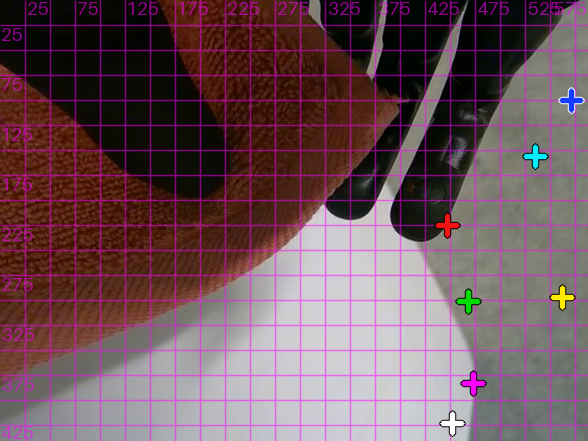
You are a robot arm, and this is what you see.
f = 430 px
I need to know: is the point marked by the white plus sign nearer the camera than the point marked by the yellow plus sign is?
yes

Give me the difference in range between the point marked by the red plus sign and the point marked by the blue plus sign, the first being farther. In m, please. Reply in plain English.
The point marked by the red plus sign sits 0.087 metres further back.

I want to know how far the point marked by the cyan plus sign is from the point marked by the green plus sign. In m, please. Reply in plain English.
Estimated: 0.195 metres.

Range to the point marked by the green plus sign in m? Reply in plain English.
0.549 metres.

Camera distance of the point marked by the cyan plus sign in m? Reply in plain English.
The depth is 0.482 metres.

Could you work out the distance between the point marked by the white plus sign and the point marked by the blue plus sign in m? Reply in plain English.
Roughly 0.357 metres.

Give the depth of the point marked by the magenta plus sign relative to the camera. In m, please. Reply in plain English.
Its depth is about 0.528 metres.

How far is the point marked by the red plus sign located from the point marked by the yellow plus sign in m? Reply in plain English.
Looks like 0.153 metres.

